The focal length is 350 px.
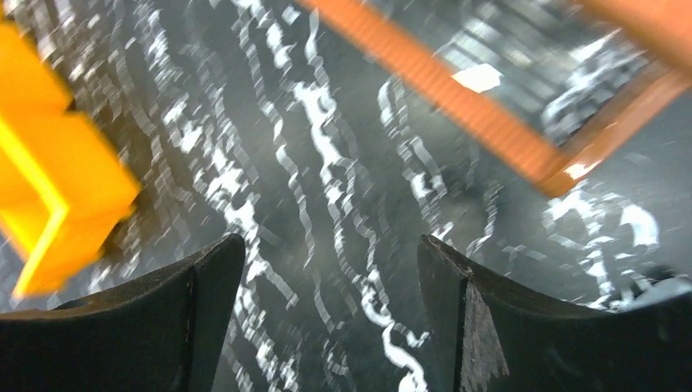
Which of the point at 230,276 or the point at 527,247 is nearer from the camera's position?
the point at 230,276

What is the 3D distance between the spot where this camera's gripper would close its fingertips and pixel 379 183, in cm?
11.3

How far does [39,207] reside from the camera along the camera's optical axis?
41.0 cm

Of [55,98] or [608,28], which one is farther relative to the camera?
[55,98]

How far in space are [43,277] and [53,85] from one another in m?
0.190

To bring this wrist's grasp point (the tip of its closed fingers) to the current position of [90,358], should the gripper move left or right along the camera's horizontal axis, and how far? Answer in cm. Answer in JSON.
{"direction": "left", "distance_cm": 3.5}

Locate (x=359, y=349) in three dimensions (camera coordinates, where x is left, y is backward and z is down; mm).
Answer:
(-11, -295, 125)

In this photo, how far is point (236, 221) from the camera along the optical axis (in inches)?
12.35

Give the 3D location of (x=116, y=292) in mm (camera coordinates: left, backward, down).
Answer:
(55, -84, 22)

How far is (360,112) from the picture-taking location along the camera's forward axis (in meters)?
0.247

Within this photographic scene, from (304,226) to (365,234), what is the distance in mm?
52

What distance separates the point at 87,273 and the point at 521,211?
0.476 m

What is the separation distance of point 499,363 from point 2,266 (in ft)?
2.232

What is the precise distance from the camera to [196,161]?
1.034ft

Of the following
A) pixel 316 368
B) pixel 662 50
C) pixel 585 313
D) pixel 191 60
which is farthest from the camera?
pixel 316 368

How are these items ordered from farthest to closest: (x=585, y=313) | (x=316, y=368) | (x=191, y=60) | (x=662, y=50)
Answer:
(x=316, y=368) → (x=191, y=60) → (x=662, y=50) → (x=585, y=313)

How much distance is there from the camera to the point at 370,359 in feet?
0.963

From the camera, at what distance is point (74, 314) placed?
0.210 ft

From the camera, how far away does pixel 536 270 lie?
22.7 centimetres

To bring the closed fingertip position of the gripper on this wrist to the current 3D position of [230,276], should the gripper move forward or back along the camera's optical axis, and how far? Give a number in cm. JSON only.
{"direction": "back", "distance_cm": 1.8}

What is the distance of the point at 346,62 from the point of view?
24.3 cm

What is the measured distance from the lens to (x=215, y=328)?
117 millimetres

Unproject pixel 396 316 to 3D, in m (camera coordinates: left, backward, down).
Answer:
(-0.038, -0.274, 0.091)

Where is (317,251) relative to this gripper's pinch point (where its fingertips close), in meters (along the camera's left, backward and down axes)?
(0.016, -0.139, 0.025)

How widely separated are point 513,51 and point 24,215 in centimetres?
51.0

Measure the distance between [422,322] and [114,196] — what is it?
0.291 meters

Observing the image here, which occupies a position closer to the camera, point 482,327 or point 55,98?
point 482,327
